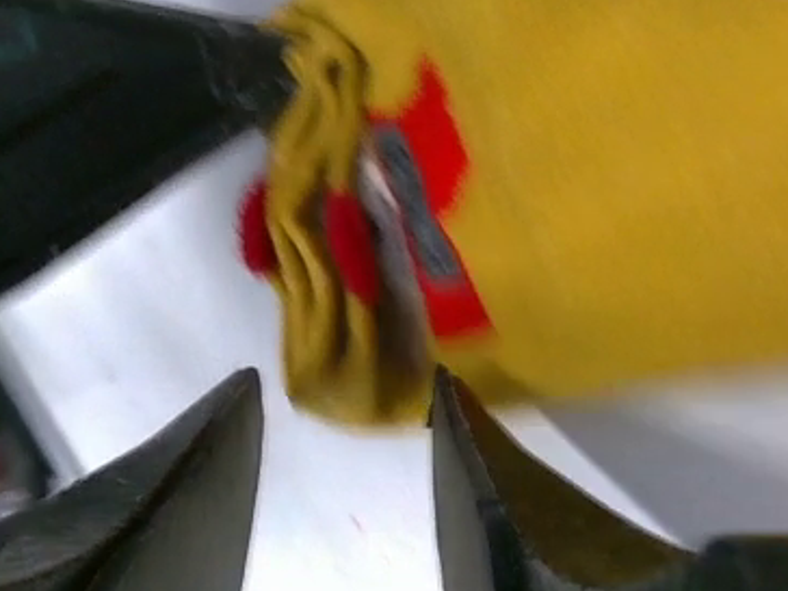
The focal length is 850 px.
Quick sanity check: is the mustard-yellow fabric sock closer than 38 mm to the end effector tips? nope
